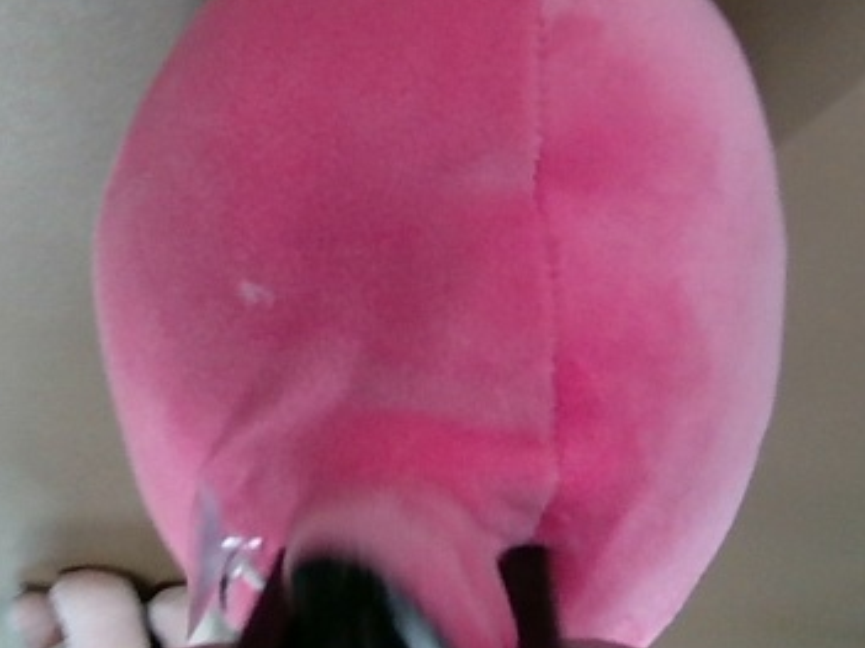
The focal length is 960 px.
Tell me the distance from the camera to the pink toy near [439, 230]. Roughly is fine. Tell me briefly.
=> Close to 6 inches.
Which direction, up or down in its own view, must the hand go to point right at the pink toy near [439, 230]? Tell me briefly.
=> Up, in the image.
